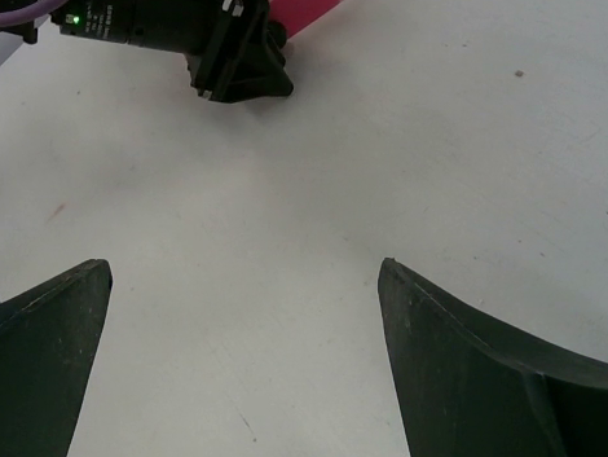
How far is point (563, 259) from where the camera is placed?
12.66 inches

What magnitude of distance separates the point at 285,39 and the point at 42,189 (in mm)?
339

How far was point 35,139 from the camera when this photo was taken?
2.107 ft

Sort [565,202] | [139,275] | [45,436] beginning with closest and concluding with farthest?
[45,436]
[565,202]
[139,275]

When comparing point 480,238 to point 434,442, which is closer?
point 434,442

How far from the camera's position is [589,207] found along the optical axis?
1.079 feet

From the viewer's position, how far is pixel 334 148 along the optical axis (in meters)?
0.433

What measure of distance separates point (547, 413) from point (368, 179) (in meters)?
0.345

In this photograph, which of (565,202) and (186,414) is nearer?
(565,202)

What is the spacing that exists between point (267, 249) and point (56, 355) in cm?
30.6

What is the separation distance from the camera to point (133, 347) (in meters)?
0.425

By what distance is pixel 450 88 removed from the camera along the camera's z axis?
0.411 m

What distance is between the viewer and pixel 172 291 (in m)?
0.434

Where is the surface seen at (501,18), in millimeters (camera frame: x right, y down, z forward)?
(162, -172, 422)

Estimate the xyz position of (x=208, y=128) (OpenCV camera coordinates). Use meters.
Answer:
(-0.097, -0.102, 0.509)

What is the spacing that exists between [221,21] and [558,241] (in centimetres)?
27.9

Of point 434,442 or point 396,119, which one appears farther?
point 396,119

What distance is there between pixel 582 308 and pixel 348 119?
0.230 m

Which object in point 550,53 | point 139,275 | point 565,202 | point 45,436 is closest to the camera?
point 45,436

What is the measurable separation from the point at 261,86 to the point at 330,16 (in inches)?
4.82

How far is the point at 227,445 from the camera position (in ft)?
1.159

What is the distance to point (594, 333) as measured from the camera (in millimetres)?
298

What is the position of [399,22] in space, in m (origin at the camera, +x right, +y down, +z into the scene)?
(0.087, -0.189, 0.466)
